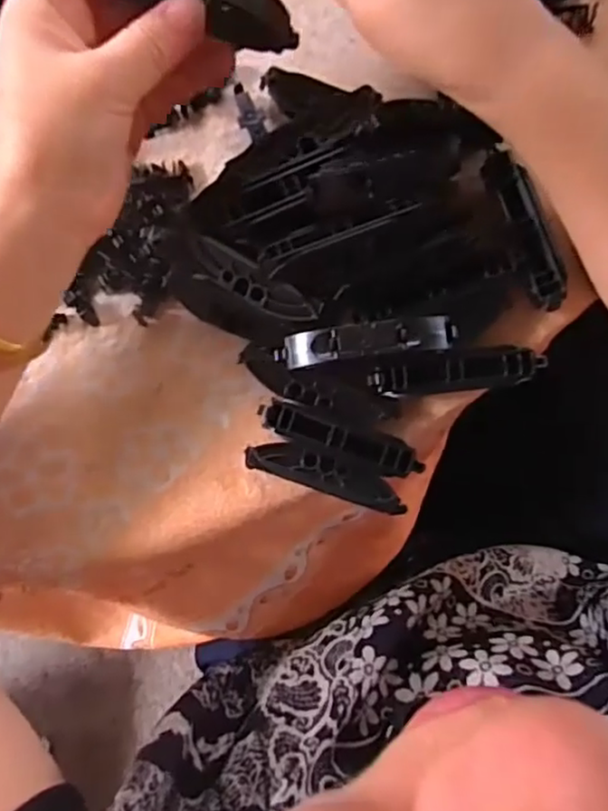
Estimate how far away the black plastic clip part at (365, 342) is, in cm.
28.6
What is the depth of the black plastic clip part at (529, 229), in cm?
29.8
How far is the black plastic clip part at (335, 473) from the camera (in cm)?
30.4
